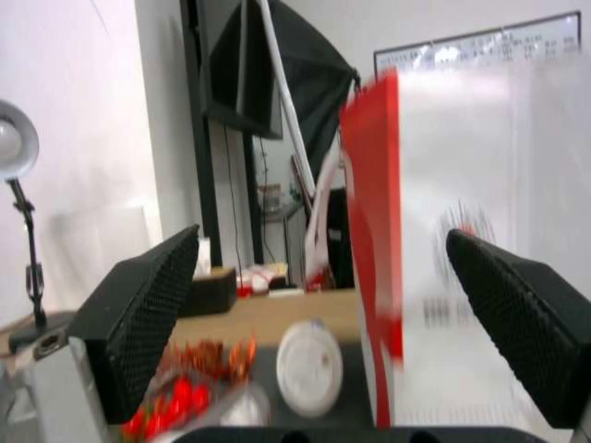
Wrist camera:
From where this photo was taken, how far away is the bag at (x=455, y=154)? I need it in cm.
20.5 centimetres from the camera.
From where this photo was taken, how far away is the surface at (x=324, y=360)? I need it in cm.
39.5 centimetres from the camera.
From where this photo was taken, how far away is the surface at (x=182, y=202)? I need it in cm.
98.0 centimetres from the camera.
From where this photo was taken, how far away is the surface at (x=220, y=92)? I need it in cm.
102.1 centimetres from the camera.
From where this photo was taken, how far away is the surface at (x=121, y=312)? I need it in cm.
7.2 centimetres from the camera.
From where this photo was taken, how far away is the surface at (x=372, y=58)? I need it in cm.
258.5 centimetres from the camera.
